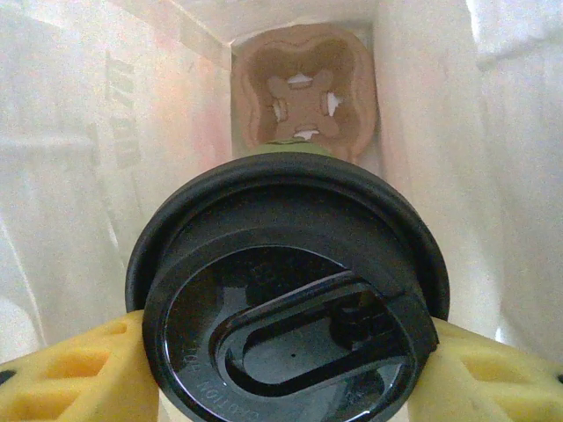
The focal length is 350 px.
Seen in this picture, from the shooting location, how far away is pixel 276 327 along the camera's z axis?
0.252ft

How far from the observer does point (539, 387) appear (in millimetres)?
60

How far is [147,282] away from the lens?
94 mm

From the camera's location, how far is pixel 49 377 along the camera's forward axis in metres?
0.07

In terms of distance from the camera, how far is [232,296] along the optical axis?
7.6cm

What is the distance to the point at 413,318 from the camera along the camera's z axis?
7.1 centimetres

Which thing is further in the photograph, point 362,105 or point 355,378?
point 362,105

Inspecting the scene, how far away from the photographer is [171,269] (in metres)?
0.07

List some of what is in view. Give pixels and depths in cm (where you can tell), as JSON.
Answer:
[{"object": "brown pulp carrier", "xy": [304, 97]}, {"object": "round black lid", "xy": [285, 289], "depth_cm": 7.5}]

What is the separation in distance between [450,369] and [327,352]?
0.03 meters

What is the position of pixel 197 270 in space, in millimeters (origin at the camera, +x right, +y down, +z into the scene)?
(-17, 13, 73)

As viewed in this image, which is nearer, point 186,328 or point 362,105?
point 186,328

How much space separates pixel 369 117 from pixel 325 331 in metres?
0.23

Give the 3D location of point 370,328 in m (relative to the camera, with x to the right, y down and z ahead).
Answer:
(0.020, 0.025, 0.074)

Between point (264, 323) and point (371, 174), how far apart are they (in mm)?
43

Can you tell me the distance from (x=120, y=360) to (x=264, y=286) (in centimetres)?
3.3

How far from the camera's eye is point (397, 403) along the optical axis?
0.08 m
